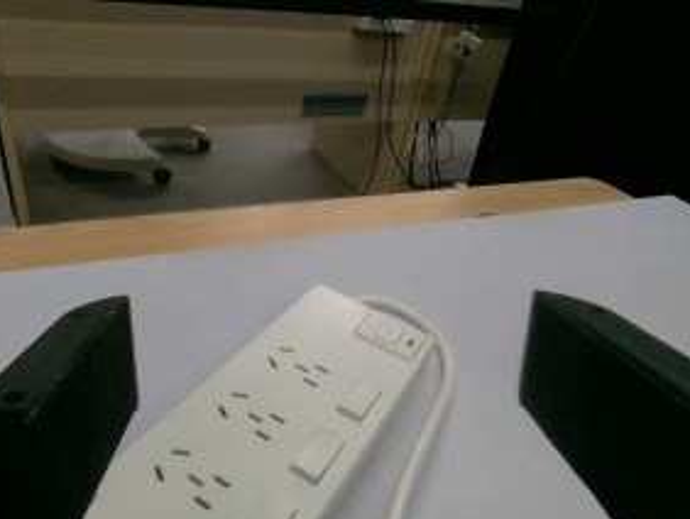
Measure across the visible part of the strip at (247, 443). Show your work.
Physical span ≈ 8.4 cm
Edges: (184, 402), (333, 500)
Span in pixels = √((333 − 184)² + (500 − 402)²) = 178 px
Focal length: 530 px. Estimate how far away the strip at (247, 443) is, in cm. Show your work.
Distance from the camera = focal length × physical span ÷ span in pixels = 530 × 8.4 ÷ 178 = 25.0 cm
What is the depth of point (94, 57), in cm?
125.8
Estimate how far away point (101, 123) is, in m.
1.357
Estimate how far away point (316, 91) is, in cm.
150.8
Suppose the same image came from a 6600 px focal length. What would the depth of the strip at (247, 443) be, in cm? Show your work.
Distance from the camera = focal length × physical span ÷ span in pixels = 6600 × 8.4 ÷ 178 = 311.5 cm
